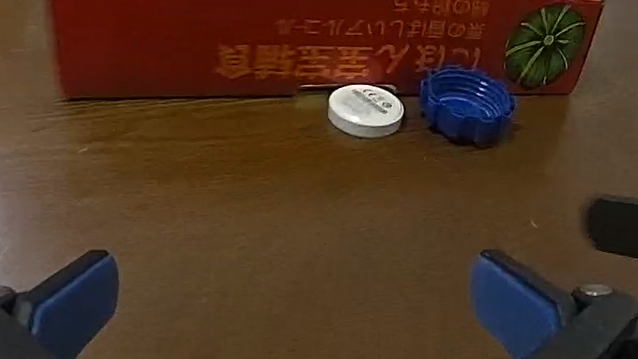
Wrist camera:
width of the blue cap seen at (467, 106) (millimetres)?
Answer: Roughly 54 mm
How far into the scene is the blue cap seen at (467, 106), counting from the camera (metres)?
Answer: Roughly 0.329 m
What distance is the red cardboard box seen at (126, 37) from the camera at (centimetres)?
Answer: Roughly 30.6 cm
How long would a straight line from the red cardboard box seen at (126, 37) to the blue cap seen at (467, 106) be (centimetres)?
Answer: Roughly 18.9 cm
